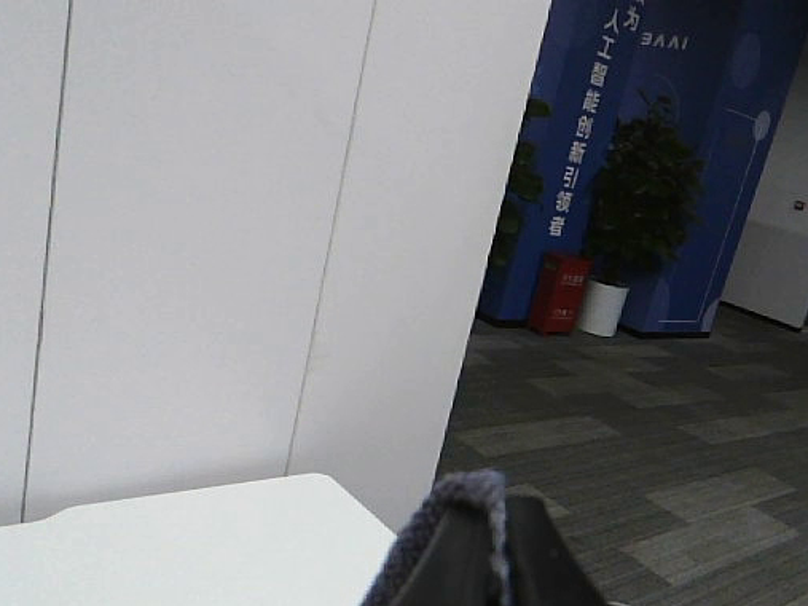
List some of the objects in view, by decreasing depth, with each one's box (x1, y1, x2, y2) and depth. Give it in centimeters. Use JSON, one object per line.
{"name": "white plant pot", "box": [577, 279, 628, 336], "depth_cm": 600.4}
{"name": "red fire extinguisher box", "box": [528, 252, 591, 335], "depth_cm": 570.7}
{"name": "green potted plant", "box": [577, 94, 701, 336], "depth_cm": 560.8}

